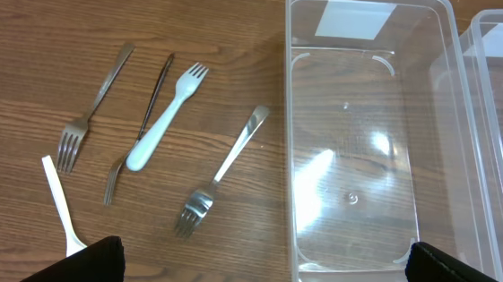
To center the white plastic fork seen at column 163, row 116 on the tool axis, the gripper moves 13 cm to the left and 5 cm down.
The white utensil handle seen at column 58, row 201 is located 33 cm from the end effector's fingertips.
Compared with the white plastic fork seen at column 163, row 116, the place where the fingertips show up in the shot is lower.
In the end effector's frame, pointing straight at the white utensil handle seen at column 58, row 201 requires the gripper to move down.
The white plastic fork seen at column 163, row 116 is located 30 cm from the end effector's fingertips.
